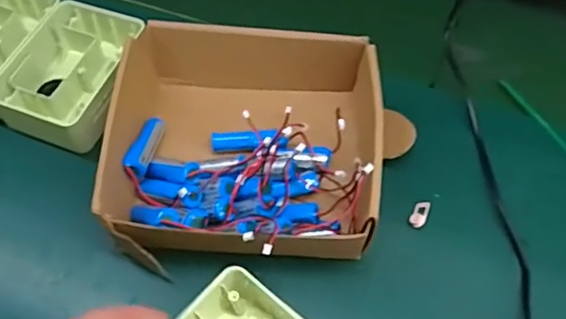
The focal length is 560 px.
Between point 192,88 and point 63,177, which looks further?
point 192,88

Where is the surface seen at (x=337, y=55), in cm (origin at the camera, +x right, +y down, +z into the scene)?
(4.9, -9.4, 50.7)

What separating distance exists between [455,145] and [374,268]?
14.4 centimetres

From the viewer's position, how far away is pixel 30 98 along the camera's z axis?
1.737 feet

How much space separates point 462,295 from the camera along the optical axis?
456mm

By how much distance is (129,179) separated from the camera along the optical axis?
1.508 ft

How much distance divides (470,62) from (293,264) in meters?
0.305

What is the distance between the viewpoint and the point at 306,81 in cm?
53.1

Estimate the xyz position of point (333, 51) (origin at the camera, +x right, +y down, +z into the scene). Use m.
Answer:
(0.045, -0.097, 0.506)

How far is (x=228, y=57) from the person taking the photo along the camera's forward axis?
1.740ft

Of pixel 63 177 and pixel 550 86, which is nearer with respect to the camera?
pixel 63 177

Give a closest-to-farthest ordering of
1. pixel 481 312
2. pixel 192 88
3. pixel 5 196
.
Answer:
pixel 481 312 → pixel 5 196 → pixel 192 88

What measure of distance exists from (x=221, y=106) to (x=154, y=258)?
192 mm

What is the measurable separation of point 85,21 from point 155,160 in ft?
0.653

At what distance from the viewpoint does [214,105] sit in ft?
1.878

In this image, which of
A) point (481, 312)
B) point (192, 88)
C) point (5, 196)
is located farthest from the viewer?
point (192, 88)

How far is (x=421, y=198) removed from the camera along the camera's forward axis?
1.624ft

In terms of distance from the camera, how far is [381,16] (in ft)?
4.204

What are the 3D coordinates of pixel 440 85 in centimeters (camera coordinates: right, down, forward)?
(16.0, -7.6, 58.1)

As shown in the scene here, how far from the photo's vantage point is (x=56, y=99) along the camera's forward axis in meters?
0.524

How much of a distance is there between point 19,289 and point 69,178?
0.109 metres

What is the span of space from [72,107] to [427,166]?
13.67 inches

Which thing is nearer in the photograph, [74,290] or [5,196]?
[74,290]
